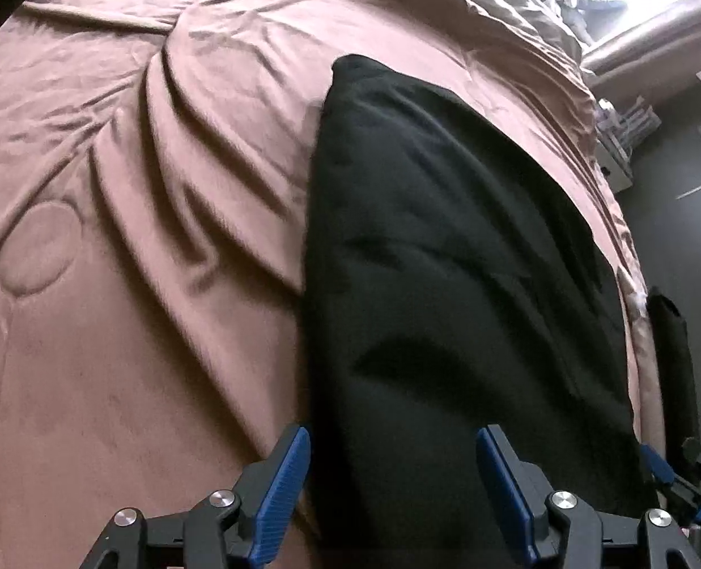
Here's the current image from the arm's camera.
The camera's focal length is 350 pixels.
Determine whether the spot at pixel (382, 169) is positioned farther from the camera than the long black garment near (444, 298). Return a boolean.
true
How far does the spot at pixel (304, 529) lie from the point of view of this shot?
~12.5 cm
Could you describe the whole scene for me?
A black piece of fabric lies spread out on a rumpled, pinkish-brown cloth that looks like a bed covering. Dark gripper fingers with blue pads reach in from the bottom of the view. At the upper right there is a grey floor, with some pale items beside the covering.
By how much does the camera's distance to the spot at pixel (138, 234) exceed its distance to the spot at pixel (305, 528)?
~2.1 cm
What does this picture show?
It shows a robot gripper's blue-padded fingers in front of a black piece of fabric laid on a wrinkled pinkish-brown cover.
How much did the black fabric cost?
The photo doesn't show what it cost, so I can't tell.
